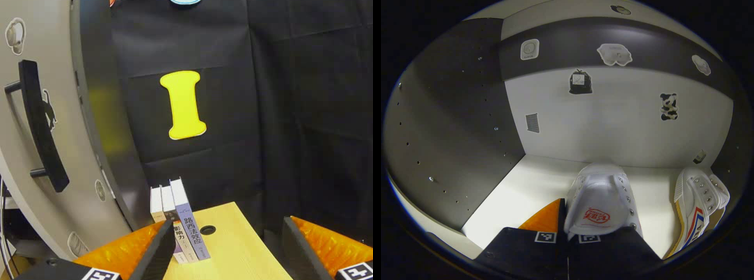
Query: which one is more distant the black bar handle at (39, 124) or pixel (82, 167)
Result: pixel (82, 167)
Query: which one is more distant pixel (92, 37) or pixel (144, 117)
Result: pixel (144, 117)
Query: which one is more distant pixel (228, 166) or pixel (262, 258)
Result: pixel (228, 166)
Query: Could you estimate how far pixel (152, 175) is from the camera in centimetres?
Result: 100 cm
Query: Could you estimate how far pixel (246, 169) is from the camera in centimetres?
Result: 110 cm
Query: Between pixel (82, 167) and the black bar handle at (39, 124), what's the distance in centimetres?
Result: 18 cm
